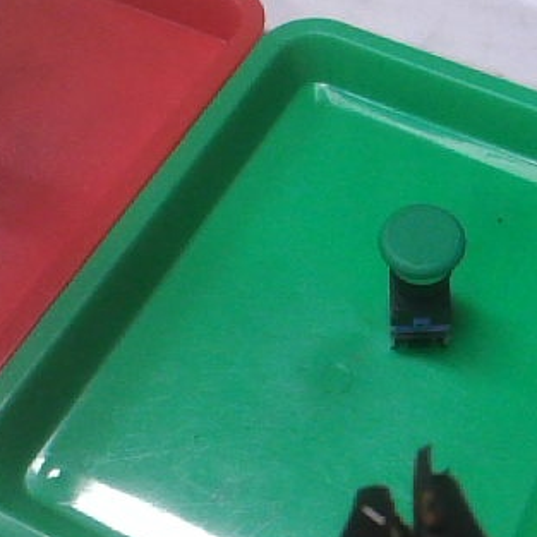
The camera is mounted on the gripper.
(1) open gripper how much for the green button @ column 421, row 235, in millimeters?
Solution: Roughly 37 mm.
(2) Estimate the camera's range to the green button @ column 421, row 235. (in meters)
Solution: Around 0.366 m.
